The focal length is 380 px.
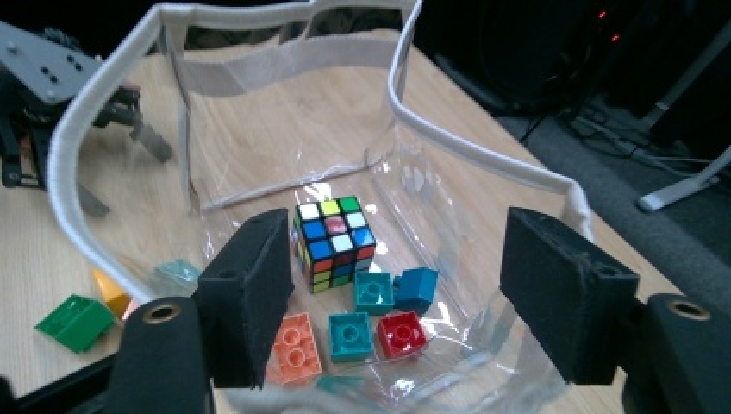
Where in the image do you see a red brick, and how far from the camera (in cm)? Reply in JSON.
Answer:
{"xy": [402, 333], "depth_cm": 30.0}

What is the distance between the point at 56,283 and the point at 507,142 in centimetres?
51.9

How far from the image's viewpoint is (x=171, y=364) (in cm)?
5.3

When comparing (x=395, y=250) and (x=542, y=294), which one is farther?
(x=395, y=250)

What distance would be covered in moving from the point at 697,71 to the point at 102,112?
7.173 feet

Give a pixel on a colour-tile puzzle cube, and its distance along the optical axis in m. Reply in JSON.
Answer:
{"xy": [335, 242], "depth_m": 0.299}

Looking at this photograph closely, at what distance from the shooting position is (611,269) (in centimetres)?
7.0

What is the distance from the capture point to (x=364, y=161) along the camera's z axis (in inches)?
17.46

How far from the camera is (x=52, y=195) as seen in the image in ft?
0.442

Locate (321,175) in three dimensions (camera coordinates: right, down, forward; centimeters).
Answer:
(-4.9, -3.6, 41.9)

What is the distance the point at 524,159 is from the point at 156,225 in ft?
1.454

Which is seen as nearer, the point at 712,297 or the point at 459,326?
the point at 459,326

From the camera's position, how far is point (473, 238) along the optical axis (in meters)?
0.400

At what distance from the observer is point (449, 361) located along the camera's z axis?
312 millimetres

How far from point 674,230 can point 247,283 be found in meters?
1.783

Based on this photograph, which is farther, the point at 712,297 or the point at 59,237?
the point at 712,297

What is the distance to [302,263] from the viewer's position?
1.068 ft

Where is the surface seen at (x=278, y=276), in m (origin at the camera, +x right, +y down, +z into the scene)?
(-0.020, 0.016, 0.086)

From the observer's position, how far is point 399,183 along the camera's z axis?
1.414 ft

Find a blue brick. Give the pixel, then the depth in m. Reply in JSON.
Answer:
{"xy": [418, 287], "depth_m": 0.318}

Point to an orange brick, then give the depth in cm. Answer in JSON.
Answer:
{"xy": [295, 345], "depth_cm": 27.9}
